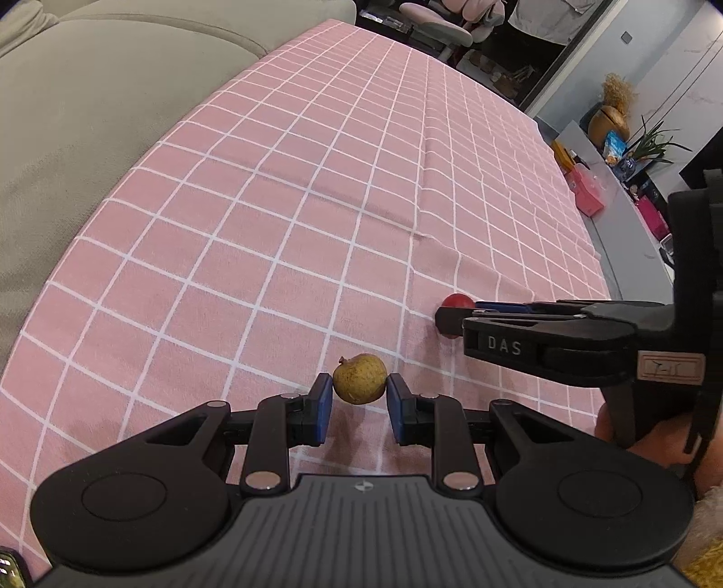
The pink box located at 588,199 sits 159 cm from the camera.
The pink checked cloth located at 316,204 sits 26 cm from the camera.
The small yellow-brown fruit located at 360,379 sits 15 cm from the camera.
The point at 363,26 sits 178 cm from the camera.
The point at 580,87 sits 186 cm from the camera.
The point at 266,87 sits 33 cm from the camera.
